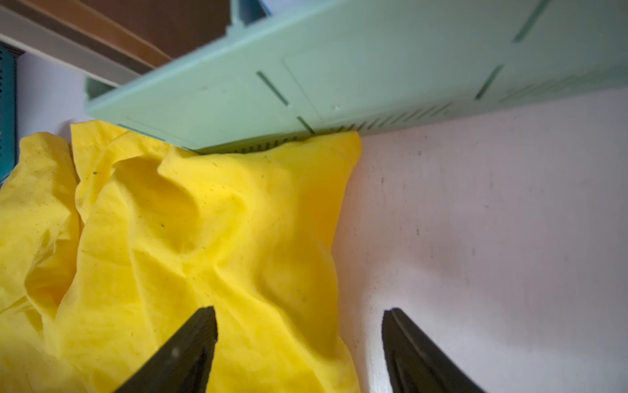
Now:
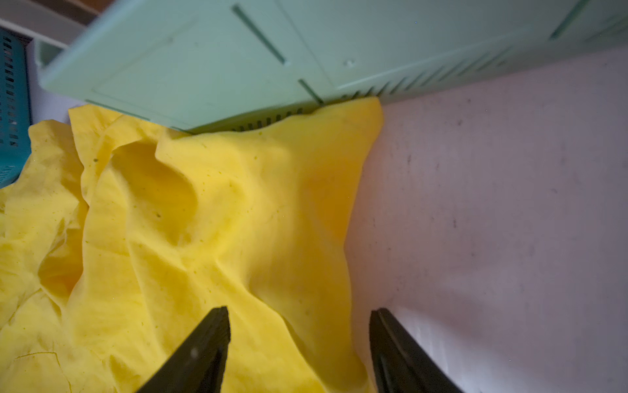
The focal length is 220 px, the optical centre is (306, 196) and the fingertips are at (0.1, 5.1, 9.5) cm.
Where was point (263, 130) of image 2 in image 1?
[267, 154]
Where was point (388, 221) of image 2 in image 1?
[366, 230]
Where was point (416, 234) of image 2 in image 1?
[389, 241]
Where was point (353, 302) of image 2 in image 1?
[339, 299]
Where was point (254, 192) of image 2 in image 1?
[257, 205]
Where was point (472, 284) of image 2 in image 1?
[434, 281]
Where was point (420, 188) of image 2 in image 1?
[391, 203]
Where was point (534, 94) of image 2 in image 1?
[471, 135]
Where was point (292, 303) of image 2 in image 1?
[289, 302]
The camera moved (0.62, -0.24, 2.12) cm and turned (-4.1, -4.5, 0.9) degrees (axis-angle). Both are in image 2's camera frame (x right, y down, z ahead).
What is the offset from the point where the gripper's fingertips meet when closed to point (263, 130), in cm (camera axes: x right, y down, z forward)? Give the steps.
Match in image 1: (267, 154)
Lens distortion: small
Corrected for the turn = (267, 154) rotated by (4.1, 4.5, -0.9) degrees = (283, 138)
Disparity in x = 283 − 263 = 20 px
Pixels from centre = 283 − 306 = -23 px
Depth = (focal length × move right − pixels from centre × move ahead) ÷ disparity = (220 × 0.62 − (-23) × 2.12) ÷ 20 = (136.4 − (-48.76)) ÷ 20 = 185.16 ÷ 20 = 9.3 cm
Right of the camera ≈ -1.8 cm
Down from the camera ≈ -2.6 cm
Offset = (right, down, depth) − fingertips = (-1.8, -2.6, 9.3) − (0.1, 5.1, 9.5) = (-1.9, -7.7, -0.2) cm
Would the fingertips close on that exact spot? no
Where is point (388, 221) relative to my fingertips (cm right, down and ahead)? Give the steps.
Match in image 1: (366, 230)
Lens distortion: small
Corrected for the turn = (366, 230) rotated by (4.1, 4.5, -0.9) degrees = (385, 214)
Disparity in y = 214 − 221 = -7 px, too small to triangulate
Estimated depth ≈ 10.9 cm
Right of the camera = (x − centre x) × depth ÷ focal length = (388 − 306) × 10.9 ÷ 220 = 4.1 cm
Down from the camera = (y − centre y) × depth ÷ focal length = (221 − 196) × 10.9 ÷ 220 = 1.2 cm
Offset = (right, down, depth) − fingertips = (4.1, 1.2, 10.9) − (0.1, 5.1, 9.5) = (4.0, -3.9, 1.4) cm
Would the fingertips close on that exact spot? no
